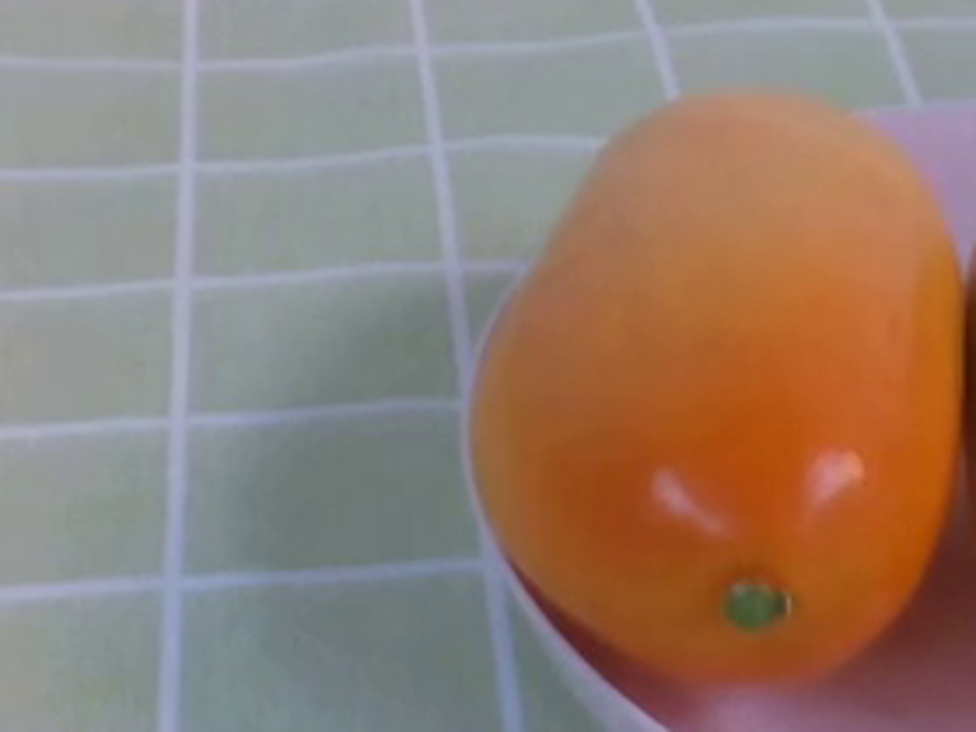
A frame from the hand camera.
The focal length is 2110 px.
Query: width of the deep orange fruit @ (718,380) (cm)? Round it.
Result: ~7 cm
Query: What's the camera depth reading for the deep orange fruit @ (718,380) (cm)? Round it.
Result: ~26 cm
